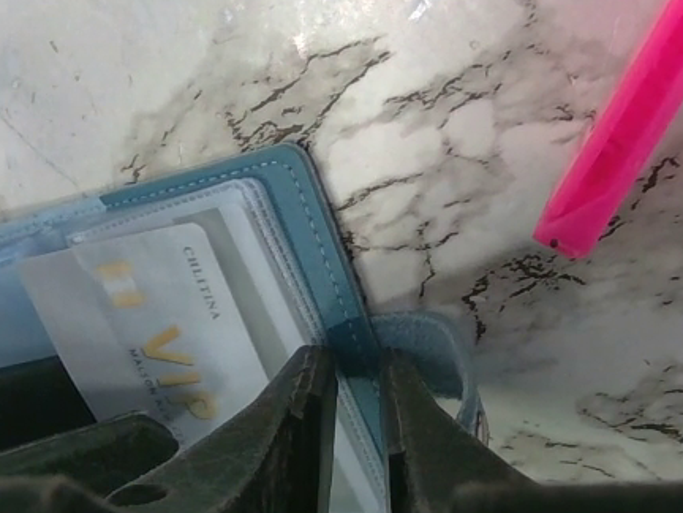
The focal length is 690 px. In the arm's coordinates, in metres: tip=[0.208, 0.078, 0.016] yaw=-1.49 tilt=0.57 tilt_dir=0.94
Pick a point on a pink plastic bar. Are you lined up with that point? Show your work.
Pink plastic bar: at (585, 190)
Where the gripper would land: (358, 357)
Gap right in the picture: about 0.046 m
Gap up in the picture: about 0.055 m
Picture right, in the arm's axes = (cos(yaw), sin(yaw)) = (cos(-1.49), sin(-1.49)) = (0.081, -0.997)
Picture up, in the arm's axes = (-sin(yaw), cos(yaw)) = (0.997, 0.081)
Move = gap right * picture right + gap up * picture up = 0.046 * (0.081, -0.997) + 0.055 * (0.997, 0.081) = (0.059, -0.041) m
New position = tip + move = (0.208, 0.078) + (0.059, -0.041) = (0.267, 0.037) m
Distance to move = sqrt(0.059^2 + (-0.041)^2) = 0.072 m
Lined up (within 0.02 m)? 0.072 >= 0.02, so no
